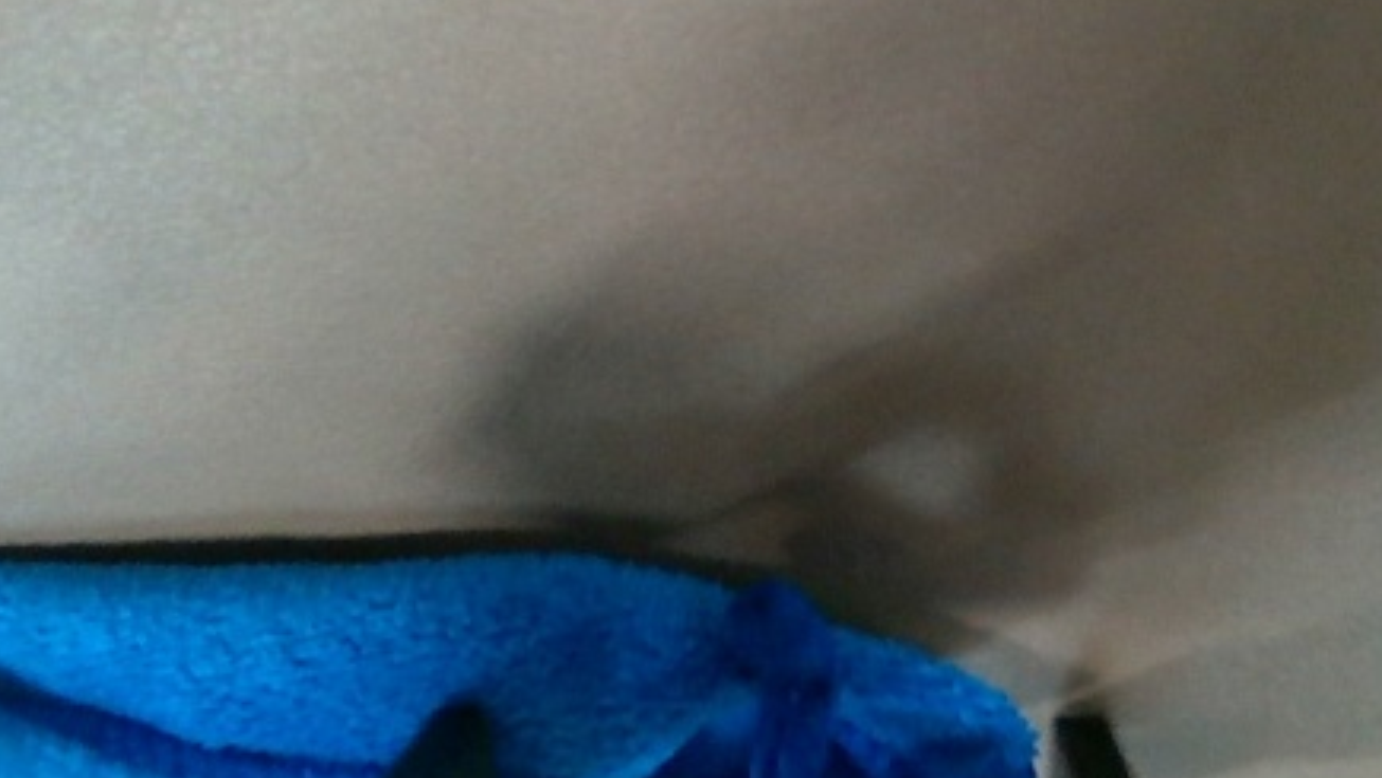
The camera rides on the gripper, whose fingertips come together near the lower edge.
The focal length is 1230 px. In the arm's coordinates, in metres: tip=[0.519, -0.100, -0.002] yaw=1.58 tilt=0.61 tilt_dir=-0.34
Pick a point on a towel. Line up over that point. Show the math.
Towel: pixel (71, 725)
Where the gripper would land: (778, 763)
Error right in the image ≈ -0.091 m
Error up in the image ≈ 0.007 m
Image right, in the arm's axes = (cos(yaw), sin(yaw)) = (cos(1.58), sin(1.58)) = (-0.009, 1.000)
Image up, in the arm's axes = (-sin(yaw), cos(yaw)) = (-1.000, -0.009)
Move = error right * image right + error up * image up = -0.091 * (-0.009, 1.000) + 0.007 * (-1.000, -0.009) = (-0.006, -0.091) m
Goal = tip + move = (0.519, -0.100) + (-0.006, -0.091) = (0.513, -0.191) m
Distance to move = sqrt((-0.006)^2 + (-0.091)^2) = 0.091 m
Lined up to begin with (within 0.02 m)? 0.091 >= 0.02, so no
